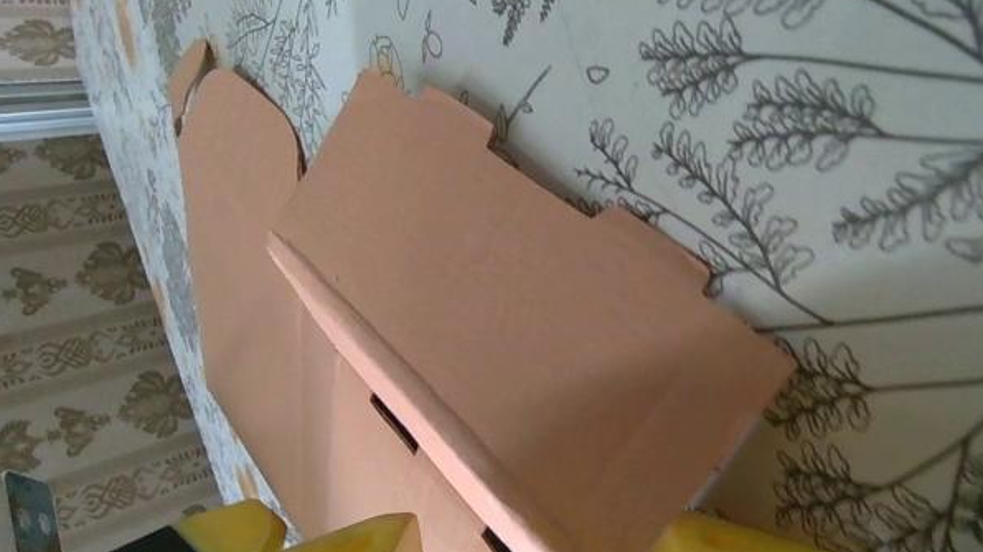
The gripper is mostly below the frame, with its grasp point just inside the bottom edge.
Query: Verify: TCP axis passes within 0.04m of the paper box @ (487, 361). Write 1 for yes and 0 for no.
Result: 1
